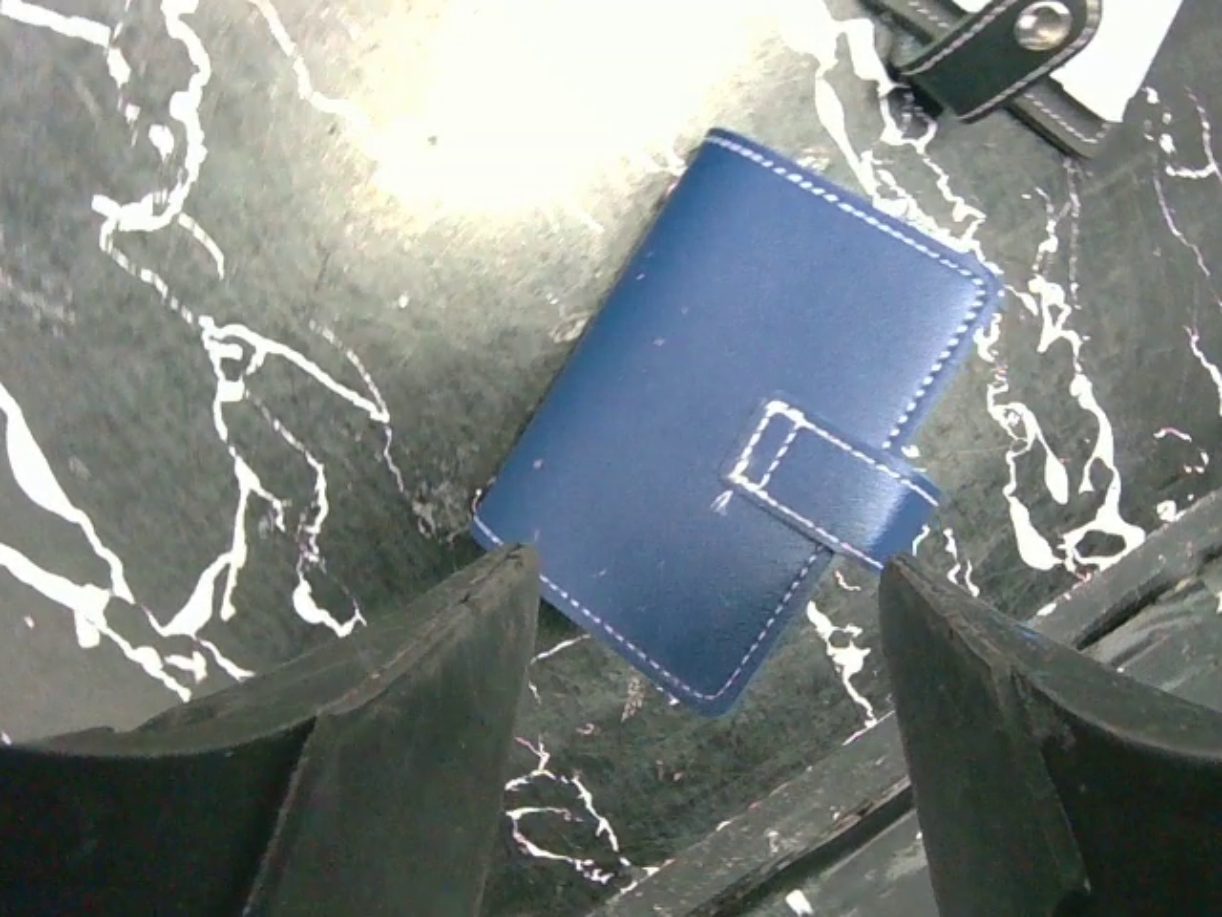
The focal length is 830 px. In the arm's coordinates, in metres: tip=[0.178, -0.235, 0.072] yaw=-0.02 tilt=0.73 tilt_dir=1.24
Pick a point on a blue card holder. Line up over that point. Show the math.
Blue card holder: at (707, 472)
Going straight down, the gripper lands at: (684, 540)
Error right in the image ≈ 0.006 m
Error up in the image ≈ 0.013 m
Image right, in the arm's axes = (cos(yaw), sin(yaw)) = (cos(-0.02), sin(-0.02)) = (1.000, -0.020)
Image up, in the arm's axes = (-sin(yaw), cos(yaw)) = (0.020, 1.000)
Move = error right × image right + error up × image up = 0.006 × (1.000, -0.020) + 0.013 × (0.020, 1.000) = (0.006, 0.013) m
Target = tip + move = (0.178, -0.235) + (0.006, 0.013) = (0.184, -0.222) m
Distance to move = √(0.006² + 0.013²) = 0.014 m
Lined up already (within 0.02 m)? 0.014 < 0.02, so yes
